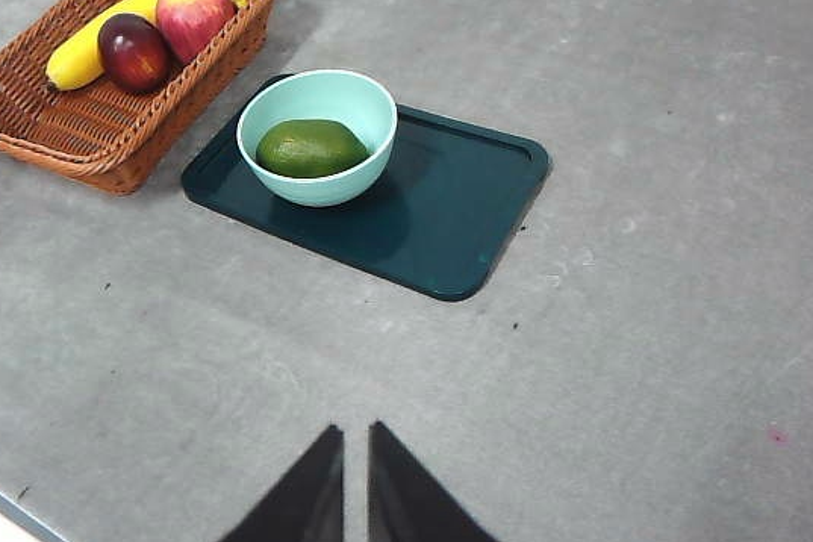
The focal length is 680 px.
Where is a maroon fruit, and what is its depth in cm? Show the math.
Position in the image: (133, 50)
Edges: (110, 76), (157, 29)
Size in pixels = √((157 − 110)² + (76 − 29)²) = 66 px
Physical size ≈ 5.8 cm
Depth = focal length × physical size ÷ size in pixels = 680 × 5.8 ÷ 66 = 59.8 cm
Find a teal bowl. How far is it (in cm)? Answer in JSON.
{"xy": [342, 96], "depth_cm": 53.6}
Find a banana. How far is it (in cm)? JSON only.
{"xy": [73, 65], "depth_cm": 60.6}
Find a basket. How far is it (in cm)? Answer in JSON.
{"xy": [117, 152], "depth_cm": 50.8}
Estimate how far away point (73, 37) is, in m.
0.62
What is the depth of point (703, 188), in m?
0.50
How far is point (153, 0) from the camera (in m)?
0.63
